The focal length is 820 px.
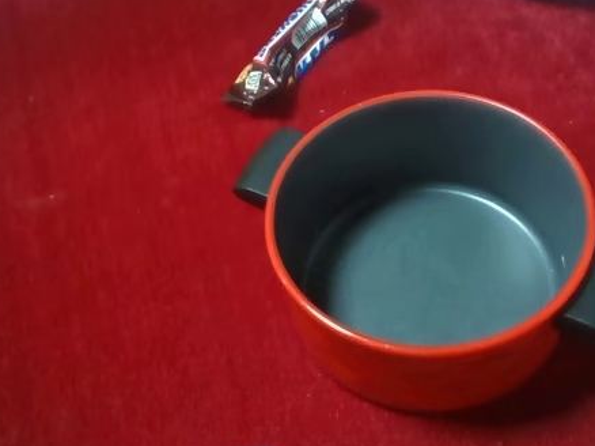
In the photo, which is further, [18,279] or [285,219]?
[18,279]

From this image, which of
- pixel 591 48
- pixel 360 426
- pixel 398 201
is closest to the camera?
pixel 360 426

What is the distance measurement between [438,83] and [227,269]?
16.2cm

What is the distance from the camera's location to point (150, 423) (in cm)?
36.6

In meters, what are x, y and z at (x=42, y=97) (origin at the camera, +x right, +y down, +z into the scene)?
(-0.149, -0.073, 0.489)

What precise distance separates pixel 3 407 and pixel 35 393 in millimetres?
15

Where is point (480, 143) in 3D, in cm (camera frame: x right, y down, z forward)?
(8.3, -3.6, 37.5)

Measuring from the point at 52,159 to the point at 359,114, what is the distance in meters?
0.187

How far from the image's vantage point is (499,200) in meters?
0.391

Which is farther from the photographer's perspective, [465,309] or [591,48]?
[591,48]

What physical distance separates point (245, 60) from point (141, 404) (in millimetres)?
217

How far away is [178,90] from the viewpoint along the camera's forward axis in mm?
482

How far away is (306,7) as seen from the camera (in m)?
0.472

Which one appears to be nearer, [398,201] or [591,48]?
[398,201]

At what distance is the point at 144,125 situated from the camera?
0.468m

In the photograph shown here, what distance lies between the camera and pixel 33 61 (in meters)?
0.506

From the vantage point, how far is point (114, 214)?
43.5cm

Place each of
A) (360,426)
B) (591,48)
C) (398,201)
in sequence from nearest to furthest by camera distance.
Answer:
1. (360,426)
2. (398,201)
3. (591,48)

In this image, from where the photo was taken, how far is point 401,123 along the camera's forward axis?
37.9 cm

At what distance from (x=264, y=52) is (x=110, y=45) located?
0.366ft

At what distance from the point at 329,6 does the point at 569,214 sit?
202 millimetres

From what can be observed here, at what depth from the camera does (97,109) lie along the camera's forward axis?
0.479 meters

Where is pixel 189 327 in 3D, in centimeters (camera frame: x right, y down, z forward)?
(-5.1, 4.9, 39.2)
